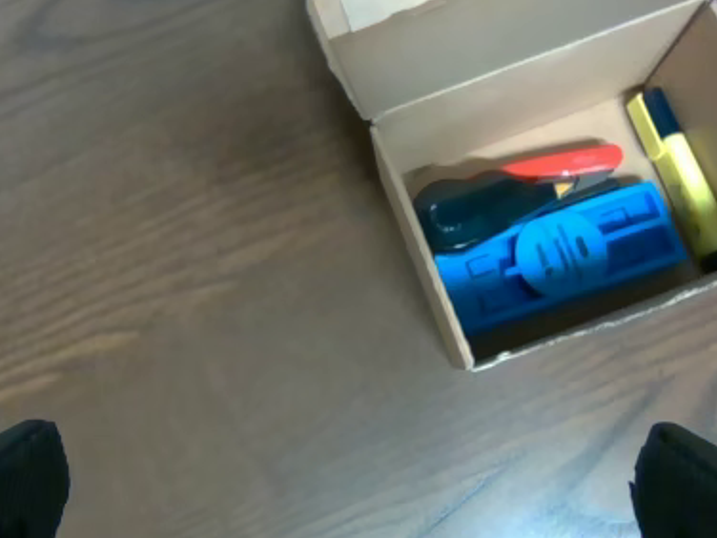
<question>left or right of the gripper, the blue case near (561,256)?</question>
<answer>I'm going with right.</answer>
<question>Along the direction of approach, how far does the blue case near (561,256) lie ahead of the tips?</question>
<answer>The blue case near (561,256): 25.5 centimeters.</answer>
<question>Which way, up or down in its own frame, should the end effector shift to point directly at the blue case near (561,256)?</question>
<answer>Go down.</answer>
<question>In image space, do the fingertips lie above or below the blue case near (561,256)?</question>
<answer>The fingertips appear below the blue case near (561,256) in the photo.</answer>
